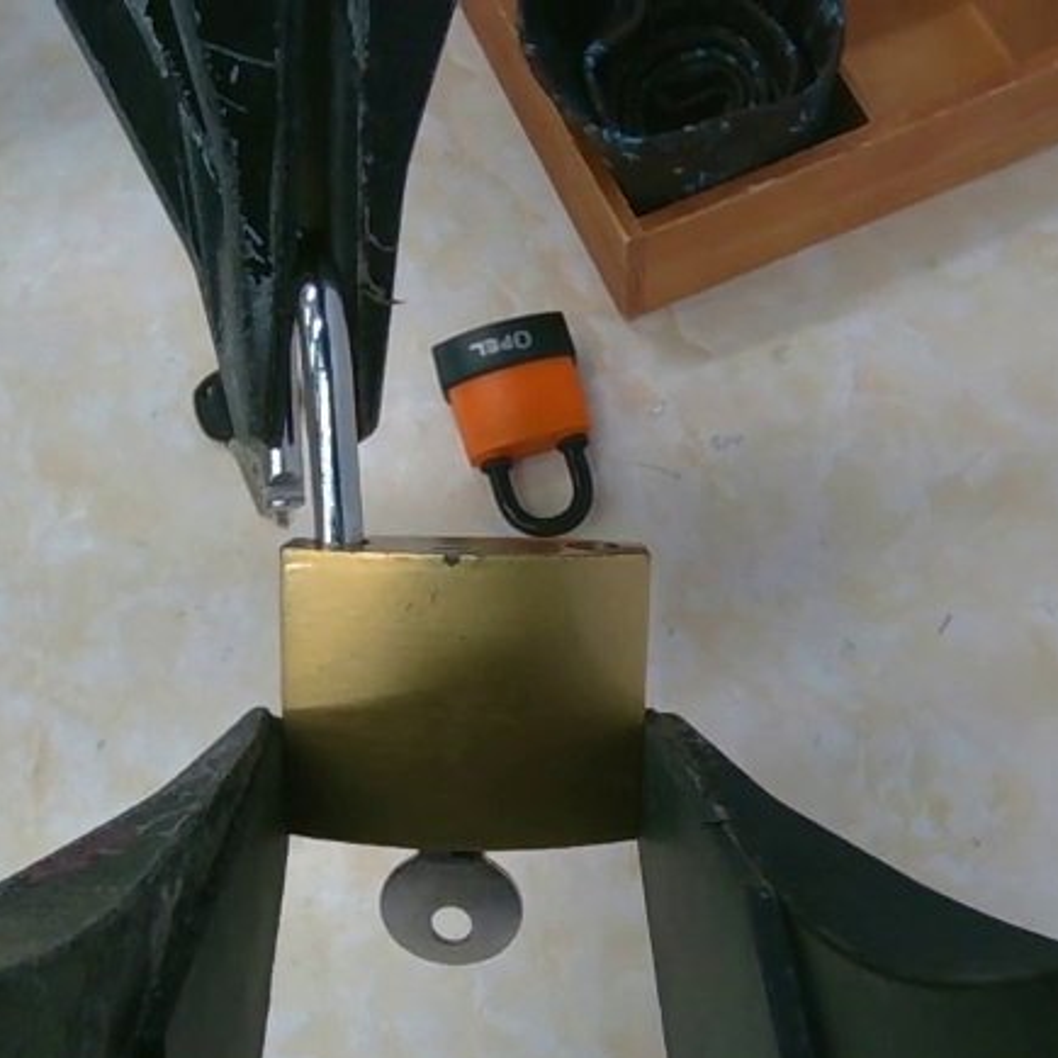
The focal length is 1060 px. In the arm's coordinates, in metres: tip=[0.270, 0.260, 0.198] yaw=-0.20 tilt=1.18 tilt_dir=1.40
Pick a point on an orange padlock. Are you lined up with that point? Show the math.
Orange padlock: pixel (509, 363)
Spot straight below the gripper: (478, 736)
Error right in the image ≈ -0.004 m
Error up in the image ≈ 0.149 m
Image right, in the arm's axes = (cos(yaw), sin(yaw)) = (cos(-0.20), sin(-0.20)) = (0.980, -0.199)
Image up, in the arm's axes = (-sin(yaw), cos(yaw)) = (0.199, 0.980)
Move = error right · image right + error up · image up = -0.004 · (0.980, -0.199) + 0.149 · (0.199, 0.980) = (0.026, 0.147) m
New position = tip + move = (0.270, 0.260) + (0.026, 0.147) = (0.296, 0.407) m
Distance to move = √(0.026² + 0.147²) = 0.149 m
Lined up (within 0.02 m)? 0.149 ≥ 0.02, so no
